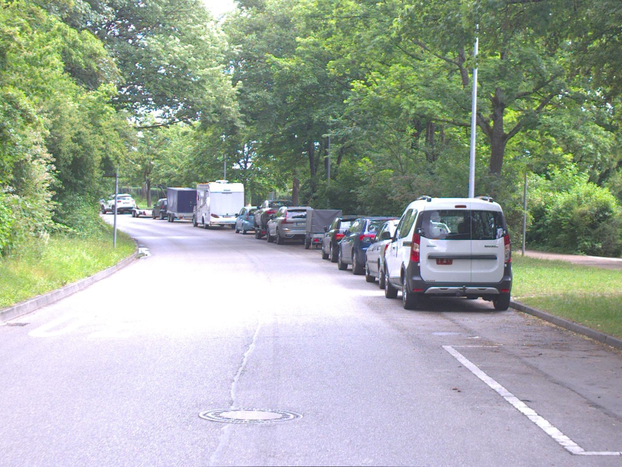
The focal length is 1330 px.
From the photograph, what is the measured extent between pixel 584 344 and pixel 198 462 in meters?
8.85

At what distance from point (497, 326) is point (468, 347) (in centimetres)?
323

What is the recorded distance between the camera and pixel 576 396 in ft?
37.8

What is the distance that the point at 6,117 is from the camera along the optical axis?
21089 mm

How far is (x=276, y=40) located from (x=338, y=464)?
181ft

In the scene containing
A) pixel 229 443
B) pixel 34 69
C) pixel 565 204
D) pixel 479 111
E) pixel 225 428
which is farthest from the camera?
pixel 565 204

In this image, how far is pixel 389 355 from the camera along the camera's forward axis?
14.5 m

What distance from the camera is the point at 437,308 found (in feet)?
73.0

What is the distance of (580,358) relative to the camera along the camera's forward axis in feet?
47.8

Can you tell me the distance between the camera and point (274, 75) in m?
61.6

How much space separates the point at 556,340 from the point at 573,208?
31468 mm

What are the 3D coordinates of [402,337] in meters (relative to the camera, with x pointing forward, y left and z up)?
(16.70, -1.14, -1.29)

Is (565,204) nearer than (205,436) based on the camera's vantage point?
No

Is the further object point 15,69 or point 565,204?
point 565,204

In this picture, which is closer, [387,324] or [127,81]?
[387,324]

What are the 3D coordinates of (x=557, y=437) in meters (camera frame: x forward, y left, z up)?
(9.31, -1.72, -1.41)

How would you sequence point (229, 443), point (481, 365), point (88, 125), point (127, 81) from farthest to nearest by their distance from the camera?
point (127, 81) > point (88, 125) > point (481, 365) > point (229, 443)

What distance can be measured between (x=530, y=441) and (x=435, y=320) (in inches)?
406

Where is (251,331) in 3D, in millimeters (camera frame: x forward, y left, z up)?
(17341, 775, -1265)

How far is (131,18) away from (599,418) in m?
45.5

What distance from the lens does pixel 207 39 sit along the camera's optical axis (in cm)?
4999

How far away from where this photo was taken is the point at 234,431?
942 centimetres

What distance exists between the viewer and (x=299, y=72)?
5238cm
